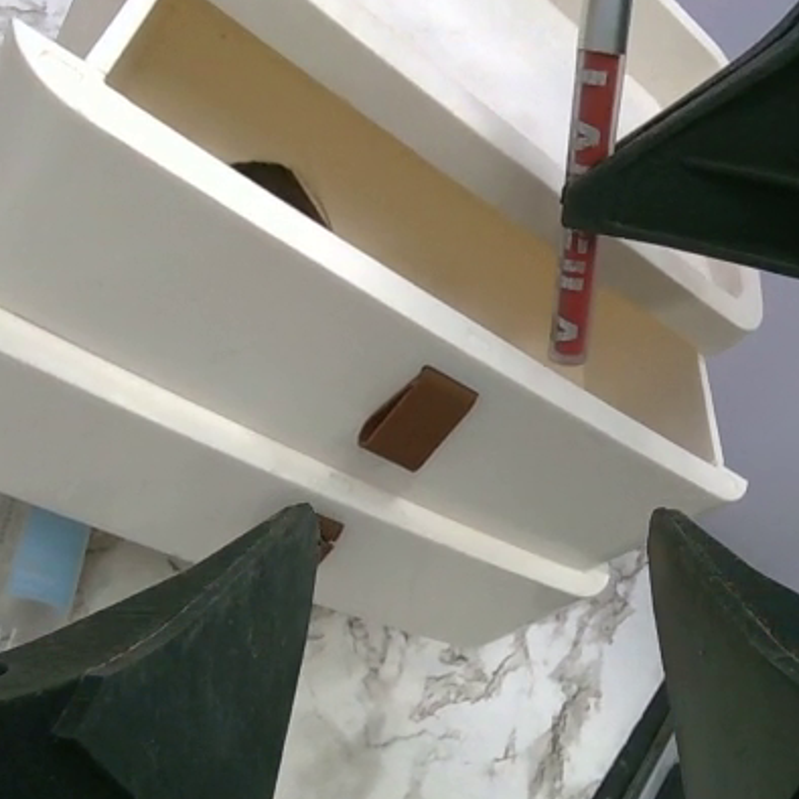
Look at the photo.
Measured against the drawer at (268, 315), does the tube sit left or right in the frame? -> right
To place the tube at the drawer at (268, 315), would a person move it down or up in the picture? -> down
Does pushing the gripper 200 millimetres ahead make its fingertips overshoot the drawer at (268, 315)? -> yes
